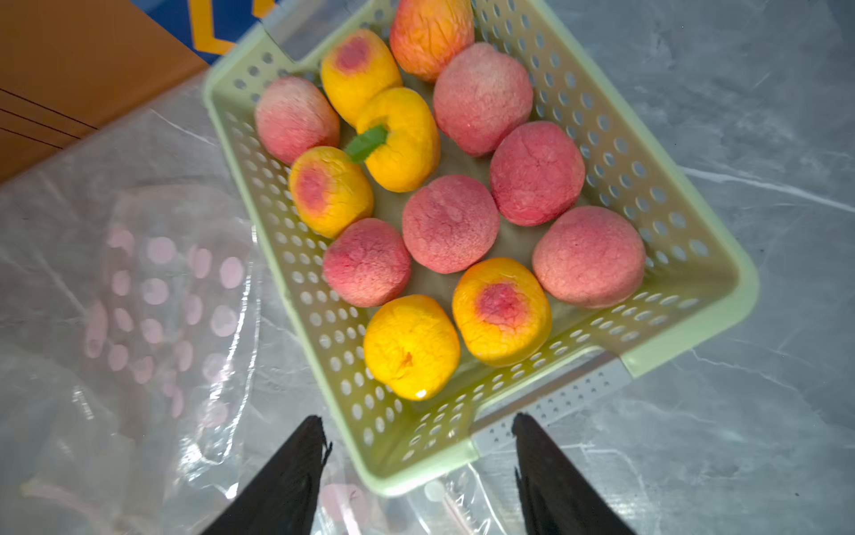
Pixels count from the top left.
**In top-left-origin pixel coordinates, is the y of the wrinkly yellow-orange peach at pixel (500, 305) minus the y of the red peach at pixel (539, 164) positive or negative? Answer in JSON.**
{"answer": "positive"}

**If the photo is cropped starting at the upper edge, would the red peach at pixel (539, 164) be removed before the wrinkly yellow-orange peach at pixel (500, 305)? Answer in JSON.**
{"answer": "yes"}

